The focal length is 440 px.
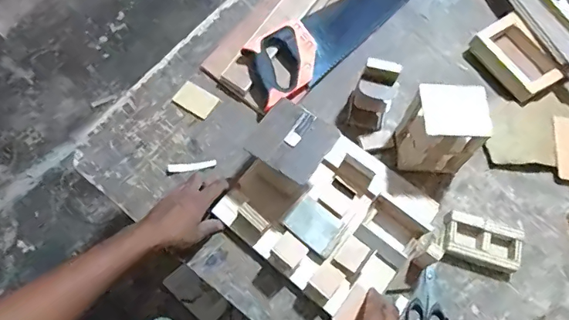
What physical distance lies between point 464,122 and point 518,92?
0.791ft

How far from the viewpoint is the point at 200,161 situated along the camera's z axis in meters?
0.722

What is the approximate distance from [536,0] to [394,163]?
0.421 meters

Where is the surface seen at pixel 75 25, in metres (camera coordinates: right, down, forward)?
(-0.879, -0.563, 1.834)

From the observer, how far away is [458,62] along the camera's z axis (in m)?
0.847

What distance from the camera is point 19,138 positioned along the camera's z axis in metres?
1.635

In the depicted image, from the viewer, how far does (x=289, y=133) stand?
635mm

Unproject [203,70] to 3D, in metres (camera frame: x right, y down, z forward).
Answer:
(-0.142, -0.156, 0.770)

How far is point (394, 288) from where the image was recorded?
26.23 inches

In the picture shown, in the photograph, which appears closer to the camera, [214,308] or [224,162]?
[224,162]

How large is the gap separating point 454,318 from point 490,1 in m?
0.632

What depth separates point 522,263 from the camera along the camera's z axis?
0.708m

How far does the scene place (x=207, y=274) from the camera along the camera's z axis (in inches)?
26.17

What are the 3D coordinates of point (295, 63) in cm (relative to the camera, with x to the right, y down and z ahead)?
(1.9, -16.9, 77.3)

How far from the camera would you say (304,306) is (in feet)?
2.125

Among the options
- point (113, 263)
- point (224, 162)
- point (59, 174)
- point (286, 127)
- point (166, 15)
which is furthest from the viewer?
point (166, 15)

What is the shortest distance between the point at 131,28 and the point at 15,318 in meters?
1.599

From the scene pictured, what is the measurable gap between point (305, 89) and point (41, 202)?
1.240 meters

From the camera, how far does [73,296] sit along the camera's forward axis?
505mm

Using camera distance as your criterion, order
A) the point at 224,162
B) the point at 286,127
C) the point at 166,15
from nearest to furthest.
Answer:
the point at 286,127
the point at 224,162
the point at 166,15

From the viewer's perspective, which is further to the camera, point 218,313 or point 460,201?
point 218,313

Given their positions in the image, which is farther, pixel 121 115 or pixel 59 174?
pixel 59 174

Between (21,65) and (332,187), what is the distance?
1.625 meters
